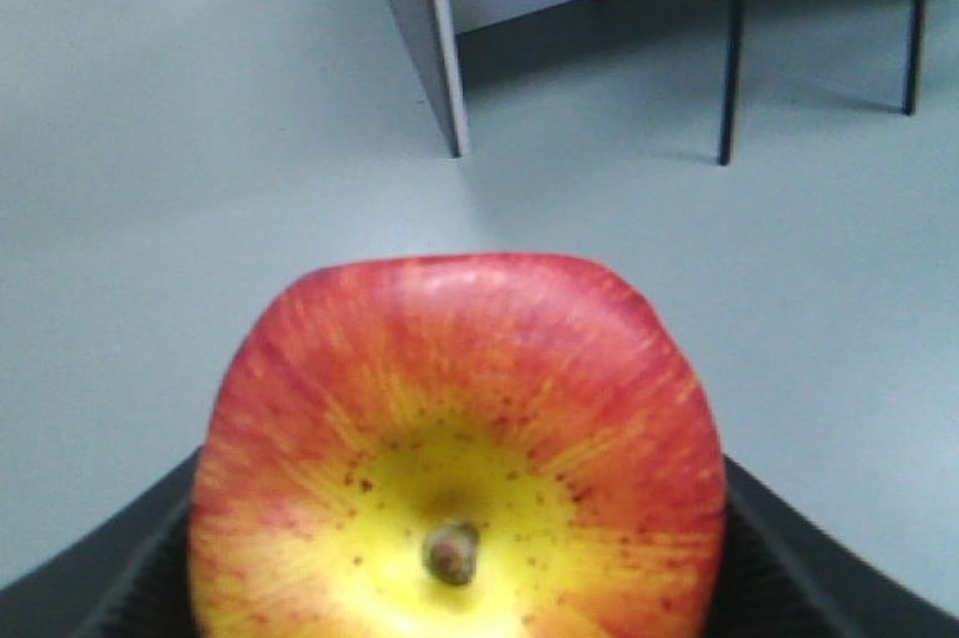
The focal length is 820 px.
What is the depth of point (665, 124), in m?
1.53
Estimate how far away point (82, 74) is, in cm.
176.9
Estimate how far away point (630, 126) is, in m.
1.54
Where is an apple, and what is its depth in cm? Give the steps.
Location: (458, 513)
Edge pixels: (196, 491), (724, 491)
Size in the image = 724 - 196 = 528 px
Physical size ≈ 6.8 cm
Distance = focal length · physical size / size in the image = 820 · 6.8 / 528 = 10.6 cm
